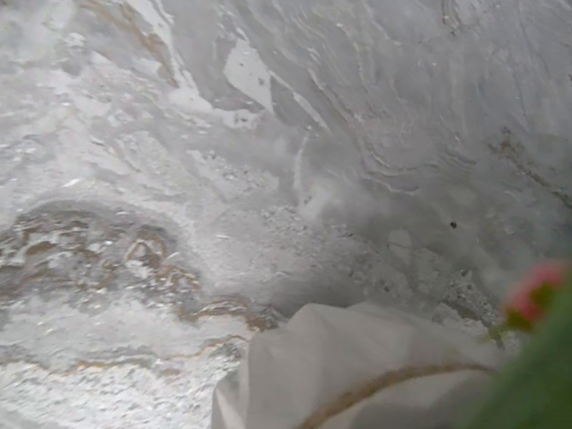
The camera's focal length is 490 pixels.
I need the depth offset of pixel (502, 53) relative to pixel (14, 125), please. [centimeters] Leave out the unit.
3.8
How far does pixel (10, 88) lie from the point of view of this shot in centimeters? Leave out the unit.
23.8
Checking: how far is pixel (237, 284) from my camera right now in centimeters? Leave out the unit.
23.3
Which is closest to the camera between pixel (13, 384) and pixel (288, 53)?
pixel (13, 384)
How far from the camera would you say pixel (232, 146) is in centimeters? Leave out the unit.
24.6
